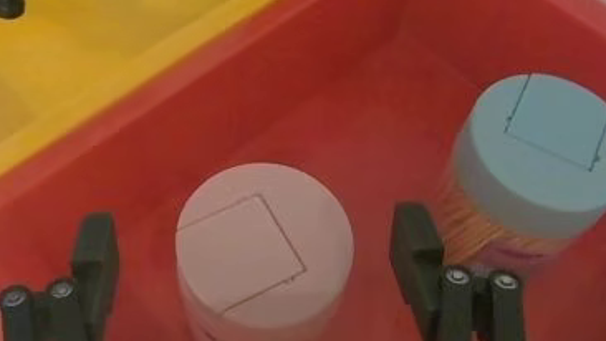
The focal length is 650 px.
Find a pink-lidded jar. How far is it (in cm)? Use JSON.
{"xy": [262, 257], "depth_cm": 17.7}
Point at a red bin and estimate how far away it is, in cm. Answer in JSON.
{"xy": [28, 207], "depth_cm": 21.1}
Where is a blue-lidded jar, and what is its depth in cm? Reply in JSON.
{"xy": [543, 164], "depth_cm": 19.2}
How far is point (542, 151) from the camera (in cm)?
19.5
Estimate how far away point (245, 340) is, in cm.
17.5
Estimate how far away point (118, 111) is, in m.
0.224
